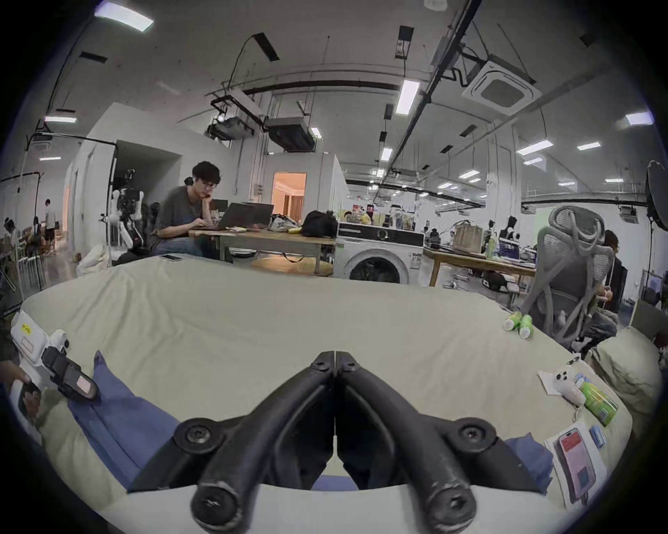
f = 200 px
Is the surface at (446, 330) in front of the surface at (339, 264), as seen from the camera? Yes.
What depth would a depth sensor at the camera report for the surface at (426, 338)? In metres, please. 0.46
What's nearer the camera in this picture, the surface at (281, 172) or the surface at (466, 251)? surface at (466, 251)
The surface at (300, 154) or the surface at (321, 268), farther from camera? surface at (300, 154)
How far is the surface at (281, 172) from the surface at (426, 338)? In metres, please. 6.61
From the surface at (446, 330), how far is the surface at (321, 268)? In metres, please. 1.05
